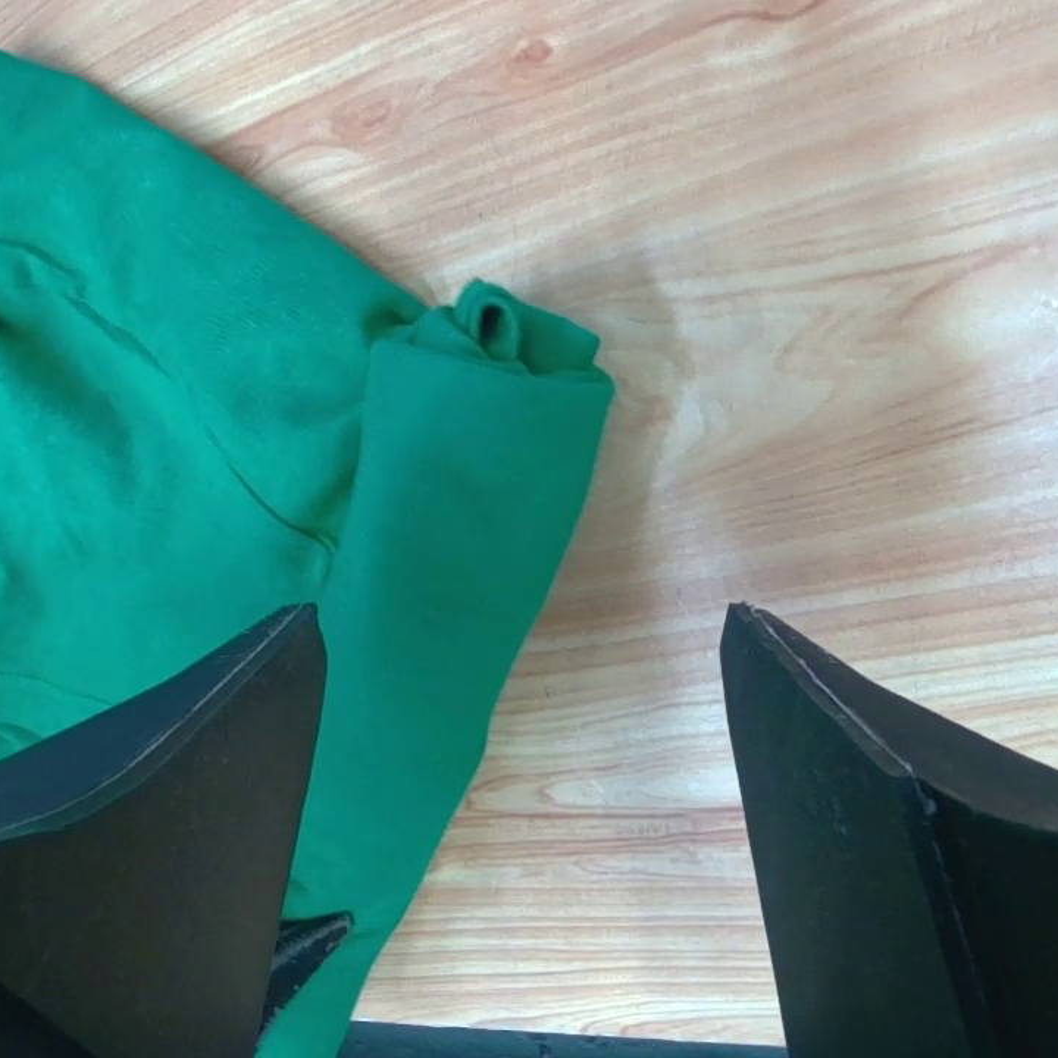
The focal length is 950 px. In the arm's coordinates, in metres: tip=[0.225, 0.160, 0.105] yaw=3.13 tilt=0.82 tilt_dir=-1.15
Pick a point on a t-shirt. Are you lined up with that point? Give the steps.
T-shirt: at (147, 441)
Spot straight below the gripper: (680, 540)
Error right in the image ≈ -0.152 m
Error up in the image ≈ 0.023 m
Image right, in the arm's axes = (cos(yaw), sin(yaw)) = (cos(3.13), sin(3.13)) = (-1.000, 0.012)
Image up, in the arm's axes = (-sin(yaw), cos(yaw)) = (-0.012, -1.000)
Move = error right * image right + error up * image up = -0.152 * (-1.000, 0.012) + 0.023 * (-0.012, -1.000) = (0.152, -0.025) m
Target = tip + move = (0.225, 0.160) + (0.152, -0.025) = (0.377, 0.135) m
Length of the move = sqrt(0.152^2 + (-0.025)^2) = 0.154 m
Lined up (within 0.02 m)? 0.154 >= 0.02, so no
